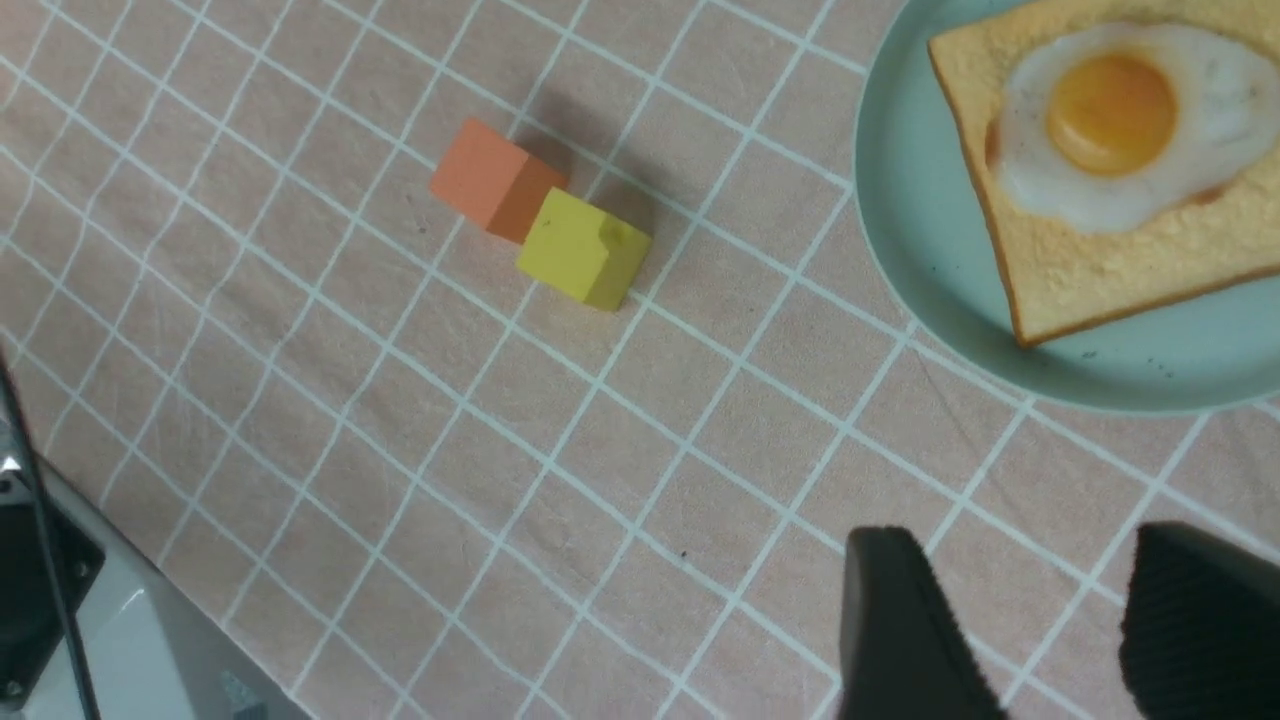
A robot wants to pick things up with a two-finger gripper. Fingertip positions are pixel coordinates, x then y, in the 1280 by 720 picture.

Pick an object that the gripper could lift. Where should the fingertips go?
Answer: [[554, 338], [639, 175]]

